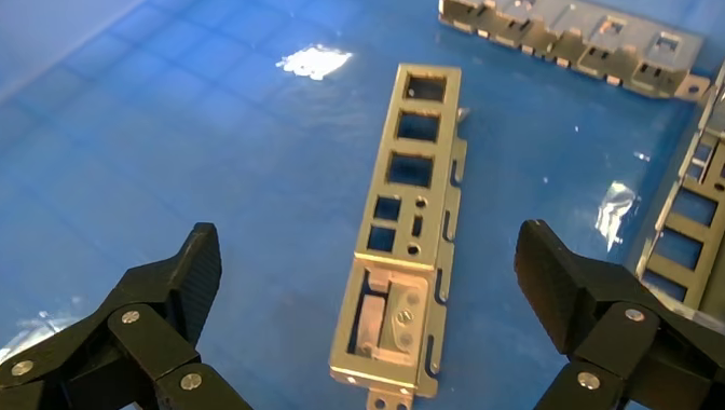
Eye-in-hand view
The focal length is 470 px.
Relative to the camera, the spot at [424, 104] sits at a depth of 0.187 m.
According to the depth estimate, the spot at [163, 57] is 0.244 m from the camera.
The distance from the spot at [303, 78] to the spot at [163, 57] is 0.080 m.
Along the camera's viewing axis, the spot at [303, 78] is 0.229 m out.
